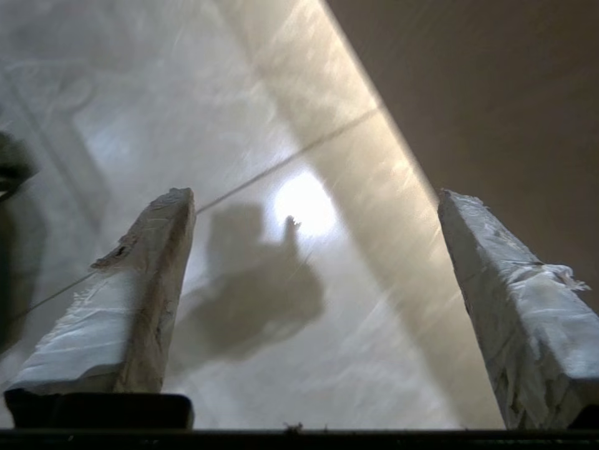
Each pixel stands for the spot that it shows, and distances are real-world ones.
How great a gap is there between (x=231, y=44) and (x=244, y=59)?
30 millimetres

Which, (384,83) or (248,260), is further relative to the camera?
(248,260)

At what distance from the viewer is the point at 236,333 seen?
0.58 meters

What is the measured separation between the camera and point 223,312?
578 millimetres

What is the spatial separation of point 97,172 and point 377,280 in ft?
1.42

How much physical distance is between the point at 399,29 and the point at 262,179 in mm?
320

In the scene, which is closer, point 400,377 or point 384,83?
point 384,83

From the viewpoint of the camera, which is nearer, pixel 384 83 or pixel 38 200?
pixel 384 83

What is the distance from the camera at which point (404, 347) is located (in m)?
0.59

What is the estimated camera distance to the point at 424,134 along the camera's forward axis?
34.8 cm

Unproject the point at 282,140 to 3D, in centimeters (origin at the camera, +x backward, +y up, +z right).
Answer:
(-57.5, 11.9, -2.4)

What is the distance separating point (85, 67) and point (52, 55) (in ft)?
0.17

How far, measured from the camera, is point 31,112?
568 mm

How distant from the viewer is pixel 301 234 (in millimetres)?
578

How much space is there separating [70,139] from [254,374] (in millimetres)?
431

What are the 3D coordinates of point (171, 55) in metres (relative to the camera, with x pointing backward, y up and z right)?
(-0.571, 0.243, -0.183)

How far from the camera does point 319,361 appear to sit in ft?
1.92

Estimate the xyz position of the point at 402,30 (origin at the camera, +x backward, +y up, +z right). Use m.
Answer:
(-0.287, 0.137, 0.072)

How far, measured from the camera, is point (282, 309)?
0.58 meters

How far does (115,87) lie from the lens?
570mm

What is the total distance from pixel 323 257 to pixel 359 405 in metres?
0.22
